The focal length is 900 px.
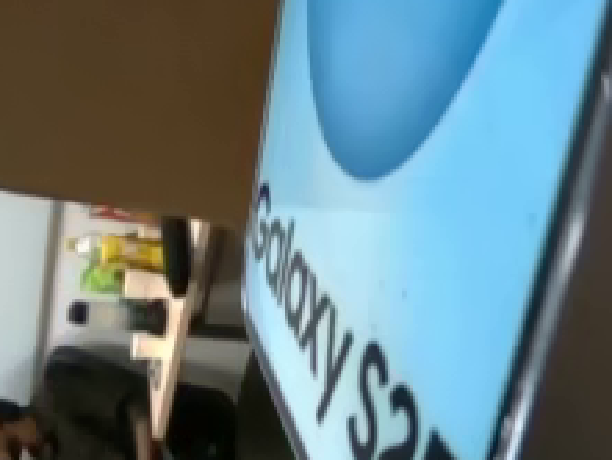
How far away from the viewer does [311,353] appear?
7.6 cm

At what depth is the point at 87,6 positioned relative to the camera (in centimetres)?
74.5

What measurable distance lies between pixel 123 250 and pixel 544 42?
8.256 feet

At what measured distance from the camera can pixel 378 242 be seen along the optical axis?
0.206 ft

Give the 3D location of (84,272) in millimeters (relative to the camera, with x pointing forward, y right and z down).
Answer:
(2564, -629, 126)

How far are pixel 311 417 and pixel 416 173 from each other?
0.026 metres

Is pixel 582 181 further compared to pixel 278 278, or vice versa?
pixel 278 278

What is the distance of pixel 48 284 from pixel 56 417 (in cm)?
45.3

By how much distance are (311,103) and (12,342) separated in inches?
121.02

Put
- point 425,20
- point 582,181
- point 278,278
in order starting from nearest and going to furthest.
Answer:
point 582,181 → point 425,20 → point 278,278

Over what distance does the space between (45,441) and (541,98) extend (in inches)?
116.09

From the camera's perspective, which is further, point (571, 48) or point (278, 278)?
point (278, 278)

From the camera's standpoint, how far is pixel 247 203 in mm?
852

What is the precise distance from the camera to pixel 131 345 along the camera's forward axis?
2.544 meters

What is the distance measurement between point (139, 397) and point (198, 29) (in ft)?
6.715

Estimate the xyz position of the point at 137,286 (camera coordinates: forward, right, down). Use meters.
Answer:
(2.466, -0.461, 0.159)

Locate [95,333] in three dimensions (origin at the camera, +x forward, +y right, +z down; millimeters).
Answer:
(2557, -600, 299)

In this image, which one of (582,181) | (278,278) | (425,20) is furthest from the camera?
(278,278)

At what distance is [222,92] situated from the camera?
31.44 inches

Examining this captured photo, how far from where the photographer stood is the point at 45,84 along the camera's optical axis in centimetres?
76.5

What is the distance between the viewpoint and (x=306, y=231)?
83mm

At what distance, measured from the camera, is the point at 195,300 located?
7.489ft
